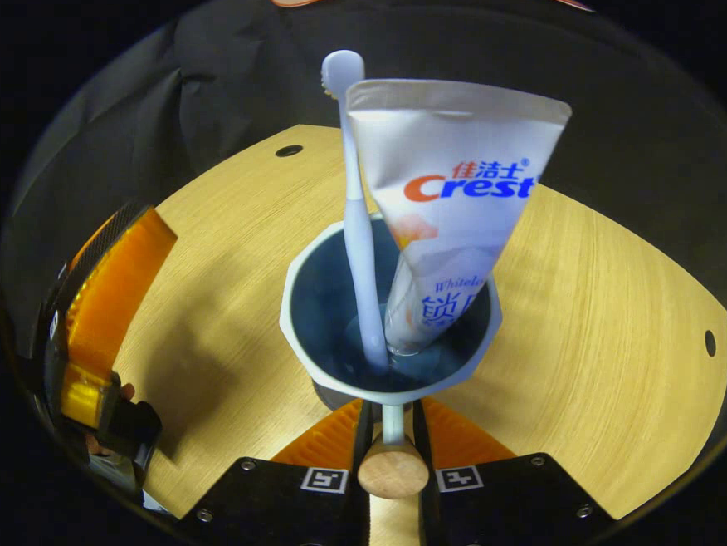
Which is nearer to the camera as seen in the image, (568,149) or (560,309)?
(560,309)

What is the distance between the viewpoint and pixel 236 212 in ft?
1.059

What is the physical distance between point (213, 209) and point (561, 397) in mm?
474

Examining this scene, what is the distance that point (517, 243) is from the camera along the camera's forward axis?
0.237 metres

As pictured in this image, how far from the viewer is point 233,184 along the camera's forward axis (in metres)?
0.374

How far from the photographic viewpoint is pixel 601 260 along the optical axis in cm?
20.7

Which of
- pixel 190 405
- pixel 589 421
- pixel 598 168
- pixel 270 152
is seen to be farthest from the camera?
pixel 270 152

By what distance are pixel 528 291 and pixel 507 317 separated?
0.125 feet

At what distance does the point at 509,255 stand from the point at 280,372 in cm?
23.6

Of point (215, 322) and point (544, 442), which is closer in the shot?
point (544, 442)

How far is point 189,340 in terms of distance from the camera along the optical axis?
21.5 cm

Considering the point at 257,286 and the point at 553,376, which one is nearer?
the point at 553,376

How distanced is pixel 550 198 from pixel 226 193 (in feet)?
1.529

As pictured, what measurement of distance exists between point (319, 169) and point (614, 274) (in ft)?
1.349

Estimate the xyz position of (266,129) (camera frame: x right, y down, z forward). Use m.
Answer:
(-0.238, -0.386, 0.517)

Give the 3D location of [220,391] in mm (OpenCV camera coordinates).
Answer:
(-125, 111, 182)

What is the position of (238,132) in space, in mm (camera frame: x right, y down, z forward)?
(-311, -385, 508)

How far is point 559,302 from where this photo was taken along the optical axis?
190 millimetres

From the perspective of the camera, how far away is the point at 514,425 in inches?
5.44

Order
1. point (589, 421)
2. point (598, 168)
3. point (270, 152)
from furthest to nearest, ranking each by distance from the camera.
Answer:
point (270, 152)
point (598, 168)
point (589, 421)

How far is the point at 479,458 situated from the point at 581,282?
23.0 cm

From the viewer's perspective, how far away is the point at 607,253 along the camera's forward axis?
21.1 cm

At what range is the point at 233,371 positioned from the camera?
0.631 feet
